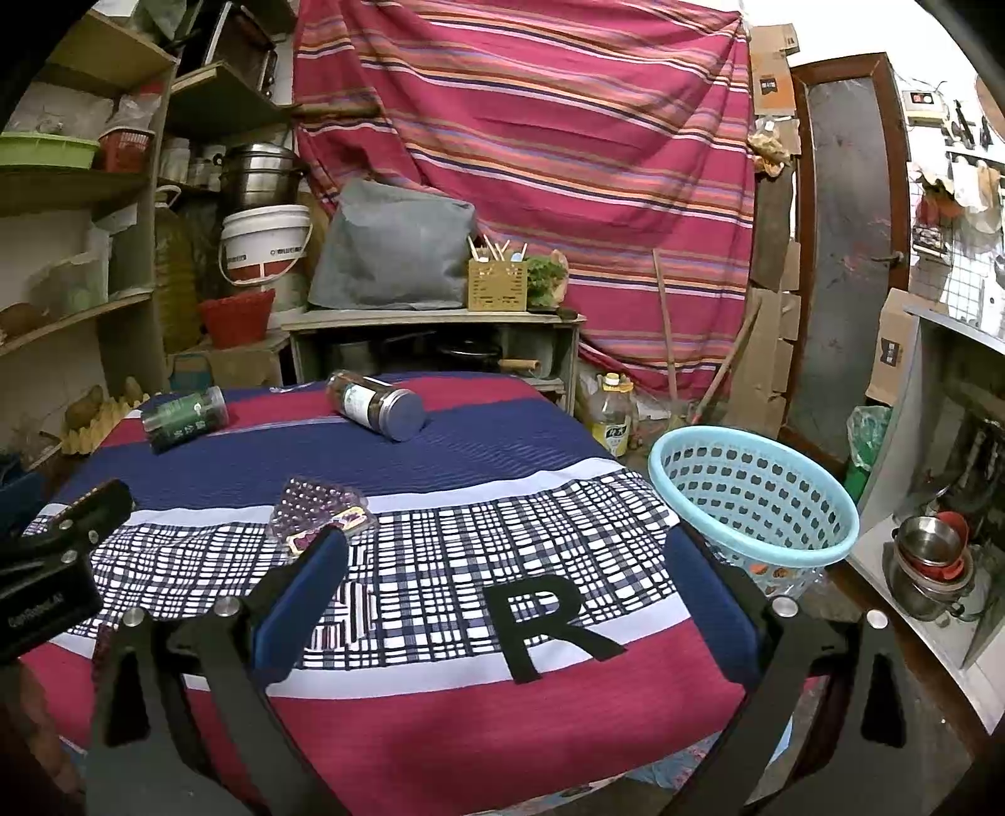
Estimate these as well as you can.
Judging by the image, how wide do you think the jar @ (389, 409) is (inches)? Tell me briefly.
The jar @ (389, 409): about 2.2 in.
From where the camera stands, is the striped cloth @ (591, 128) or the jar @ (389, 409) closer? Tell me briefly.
The jar.
